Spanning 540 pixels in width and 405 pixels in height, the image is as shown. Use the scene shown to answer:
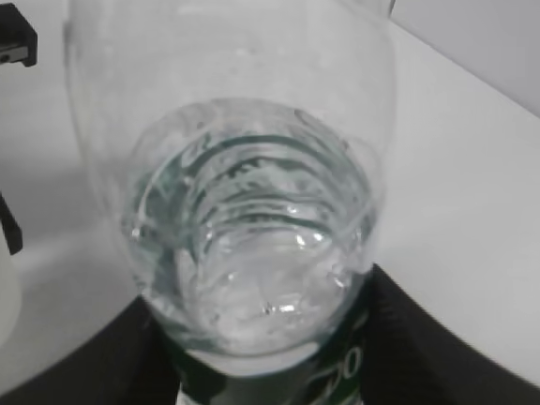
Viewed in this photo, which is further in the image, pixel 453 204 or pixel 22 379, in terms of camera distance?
pixel 453 204

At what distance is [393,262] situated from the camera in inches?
10.46

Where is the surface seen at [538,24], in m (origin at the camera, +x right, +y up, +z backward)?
(0.217, 0.144, -0.371)

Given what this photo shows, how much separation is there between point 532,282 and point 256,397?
23.7 centimetres

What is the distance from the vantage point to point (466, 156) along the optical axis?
348 mm

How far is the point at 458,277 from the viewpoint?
0.864 ft

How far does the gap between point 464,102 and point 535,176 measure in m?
0.098

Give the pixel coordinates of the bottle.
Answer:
[254,222]

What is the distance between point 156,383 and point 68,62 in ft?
1.144

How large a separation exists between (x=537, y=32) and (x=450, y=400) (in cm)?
40.0

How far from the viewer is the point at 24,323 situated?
0.215 metres

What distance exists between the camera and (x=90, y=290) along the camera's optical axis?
231mm

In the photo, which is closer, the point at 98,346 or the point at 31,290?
the point at 98,346

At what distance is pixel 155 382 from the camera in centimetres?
9.0

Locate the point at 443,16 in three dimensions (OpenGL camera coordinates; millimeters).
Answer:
(167, 179, -441)

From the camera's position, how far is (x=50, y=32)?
406 mm

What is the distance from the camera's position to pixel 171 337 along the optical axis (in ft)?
0.327

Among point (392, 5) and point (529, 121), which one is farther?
point (392, 5)
